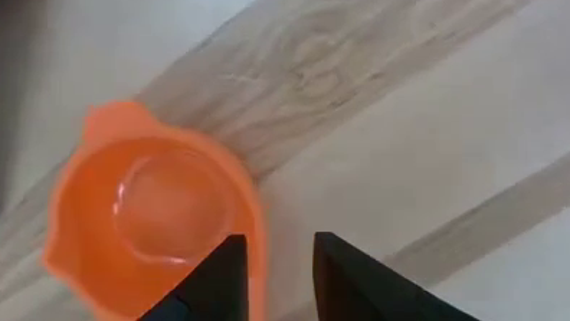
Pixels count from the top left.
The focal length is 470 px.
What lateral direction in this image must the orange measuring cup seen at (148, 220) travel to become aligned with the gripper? right
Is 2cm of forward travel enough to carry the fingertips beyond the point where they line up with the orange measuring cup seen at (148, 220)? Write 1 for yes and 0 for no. 0
